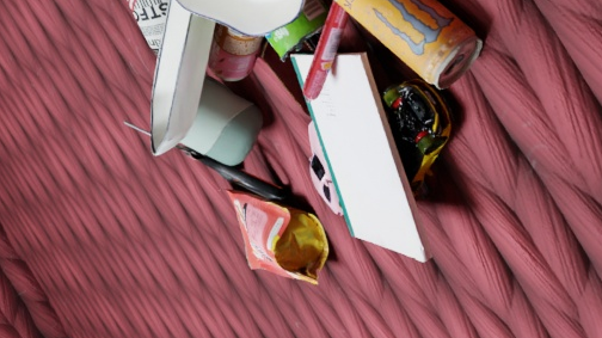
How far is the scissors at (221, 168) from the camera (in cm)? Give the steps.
Edge pixels: (126, 126), (286, 200)
Real size parallel to the image plane ~ 22.1 cm
Size in pixels = sqrt((286 - 126)**2 + (200 - 126)**2) = 176 px
Focal length ~ 1100 px
Distance = focal length * real size / size in pixels = 1100 * 22.1 / 176 = 138.1 cm
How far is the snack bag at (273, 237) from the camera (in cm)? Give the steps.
Edge pixels: (231, 190), (317, 283)
Real size parallel to the image plane ~ 16.6 cm
Size in pixels = sqrt((317 - 231)**2 + (283 - 190)**2) = 127 px
Distance = focal length * real size / size in pixels = 1100 * 16.6 / 127 = 143.8 cm
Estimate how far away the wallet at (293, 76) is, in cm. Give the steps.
Edge pixels: (320, 29), (308, 114)
Real size parallel to the image plane ~ 9.2 cm
Size in pixels = sqrt((320 - 308)**2 + (114 - 29)**2) = 86 px
Distance = focal length * real size / size in pixels = 1100 * 9.2 / 86 = 117.7 cm
